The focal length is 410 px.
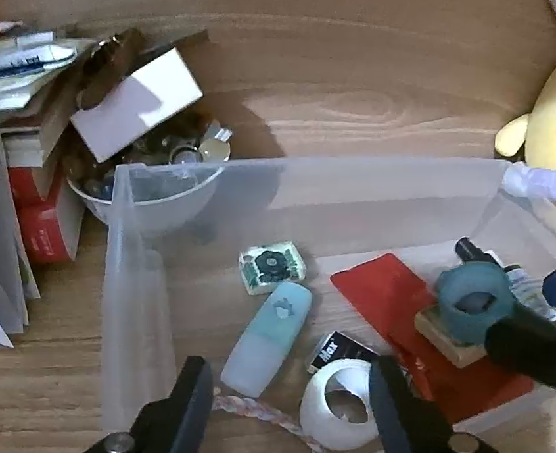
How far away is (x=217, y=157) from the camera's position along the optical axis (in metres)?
0.25

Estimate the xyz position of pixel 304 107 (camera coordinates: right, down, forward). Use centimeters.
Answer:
(2.1, -9.7, 31.8)

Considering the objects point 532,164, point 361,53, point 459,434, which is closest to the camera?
point 459,434

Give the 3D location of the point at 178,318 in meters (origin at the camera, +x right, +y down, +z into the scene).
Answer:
(-0.057, 0.051, 0.219)

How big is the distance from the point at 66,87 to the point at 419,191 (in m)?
0.23

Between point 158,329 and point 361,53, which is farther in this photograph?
point 361,53

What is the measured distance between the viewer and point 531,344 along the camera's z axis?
11.7cm

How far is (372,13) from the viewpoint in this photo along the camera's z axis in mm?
276

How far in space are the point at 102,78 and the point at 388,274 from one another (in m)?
0.21

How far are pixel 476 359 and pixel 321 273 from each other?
11.1cm

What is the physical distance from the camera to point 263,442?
166 millimetres

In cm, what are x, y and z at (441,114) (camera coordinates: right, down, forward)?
(15.1, -10.7, 34.7)

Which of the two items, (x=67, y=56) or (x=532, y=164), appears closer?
(x=67, y=56)

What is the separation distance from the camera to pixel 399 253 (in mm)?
277

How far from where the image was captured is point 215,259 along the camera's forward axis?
0.25 m

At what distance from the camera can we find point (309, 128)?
0.33 m

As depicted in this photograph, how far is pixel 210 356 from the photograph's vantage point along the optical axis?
204mm

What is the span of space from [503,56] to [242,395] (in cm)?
36.0

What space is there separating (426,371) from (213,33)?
0.26 metres

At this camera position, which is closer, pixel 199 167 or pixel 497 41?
pixel 199 167

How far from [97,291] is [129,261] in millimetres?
84

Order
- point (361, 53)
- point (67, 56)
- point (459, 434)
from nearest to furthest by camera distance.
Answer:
point (459, 434) → point (67, 56) → point (361, 53)

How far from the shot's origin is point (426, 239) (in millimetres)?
285
